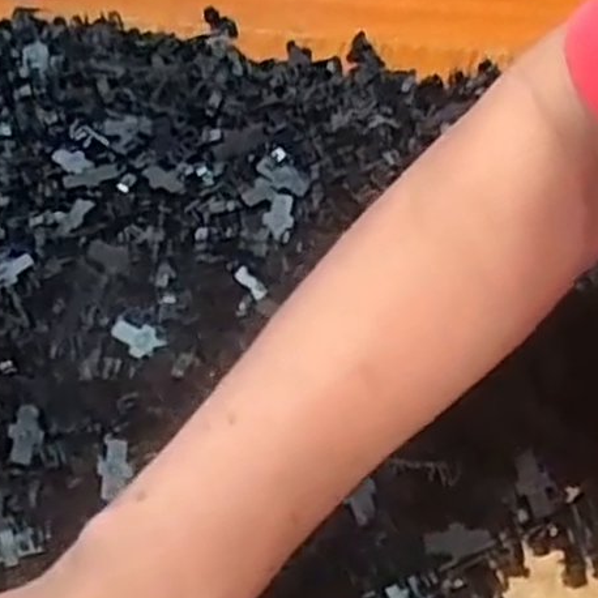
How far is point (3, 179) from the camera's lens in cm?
50.2

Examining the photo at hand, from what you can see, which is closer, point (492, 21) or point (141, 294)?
point (141, 294)

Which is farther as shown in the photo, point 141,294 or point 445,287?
point 141,294

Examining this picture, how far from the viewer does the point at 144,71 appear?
1.810 feet

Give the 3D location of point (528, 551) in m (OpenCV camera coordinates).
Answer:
(0.093, 0.102, 0.399)

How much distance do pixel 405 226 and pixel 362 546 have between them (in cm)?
13.5

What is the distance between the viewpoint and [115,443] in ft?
1.346

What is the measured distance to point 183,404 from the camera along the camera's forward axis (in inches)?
16.05

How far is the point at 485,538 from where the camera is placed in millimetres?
396

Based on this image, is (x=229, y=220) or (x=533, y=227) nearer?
(x=533, y=227)

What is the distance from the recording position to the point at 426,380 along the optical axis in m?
0.333

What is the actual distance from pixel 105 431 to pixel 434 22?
0.367m

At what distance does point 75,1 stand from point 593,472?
1.621 feet

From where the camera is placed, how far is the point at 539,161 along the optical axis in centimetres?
32.4

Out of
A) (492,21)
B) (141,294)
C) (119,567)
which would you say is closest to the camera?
(119,567)

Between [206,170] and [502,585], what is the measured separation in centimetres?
23.1

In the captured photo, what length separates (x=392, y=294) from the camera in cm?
32.6

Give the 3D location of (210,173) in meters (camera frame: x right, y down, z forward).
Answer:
(-0.042, -0.061, 0.473)

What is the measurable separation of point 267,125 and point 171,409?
0.173 m

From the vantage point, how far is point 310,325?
333 mm

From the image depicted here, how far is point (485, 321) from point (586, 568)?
0.413 ft

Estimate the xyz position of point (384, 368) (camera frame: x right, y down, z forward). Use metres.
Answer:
(0.028, 0.023, 0.323)

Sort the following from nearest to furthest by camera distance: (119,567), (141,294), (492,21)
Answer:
(119,567) → (141,294) → (492,21)
